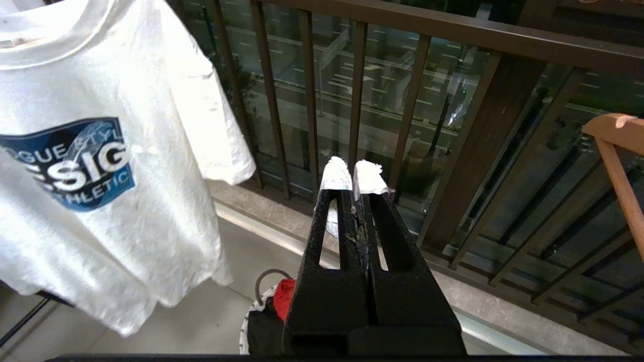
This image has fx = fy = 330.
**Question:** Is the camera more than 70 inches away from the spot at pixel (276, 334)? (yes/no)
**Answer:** No.

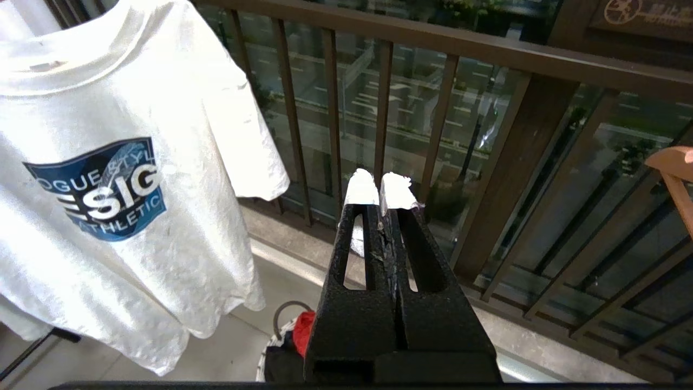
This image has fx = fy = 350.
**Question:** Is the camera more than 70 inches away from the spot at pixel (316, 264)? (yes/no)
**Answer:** No.

